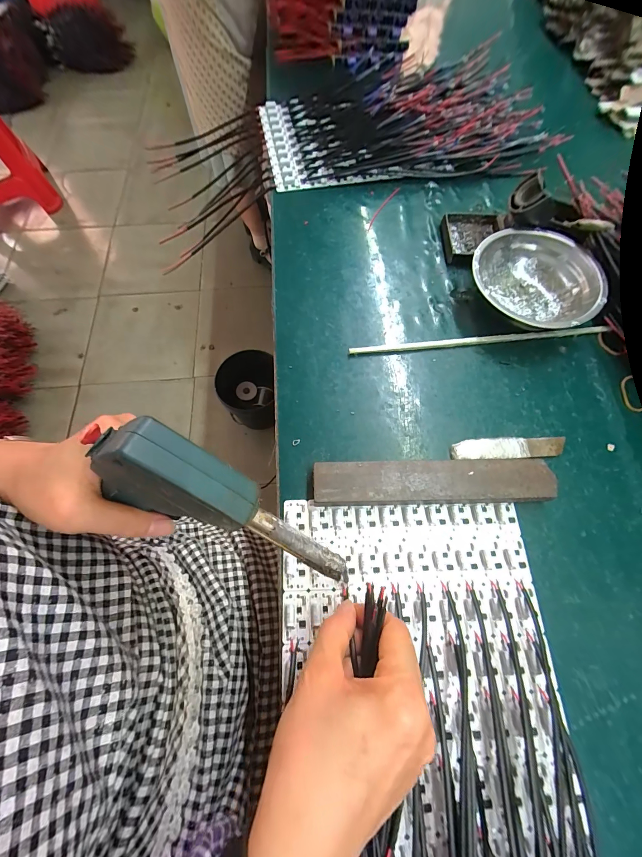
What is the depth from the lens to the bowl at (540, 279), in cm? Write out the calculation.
Opposite edges: (473, 279), (607, 279)
Physical span parallel to the image plane ~ 14.4 cm
Span in pixels = 607 - 473 = 134 px
Focal length ~ 320 px
Depth = focal length * physical span / span in pixels = 320 * 14.4 / 134 = 34.4 cm
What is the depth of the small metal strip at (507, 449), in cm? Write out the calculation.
Opposite edges: (449, 449), (564, 447)
Physical span parallel to the image plane ~ 10.3 cm
Span in pixels = sqrt((564 - 449)**2 + (449 - 447)**2) = 115 px
Depth = focal length * physical span / span in pixels = 320 * 10.3 / 115 = 28.7 cm
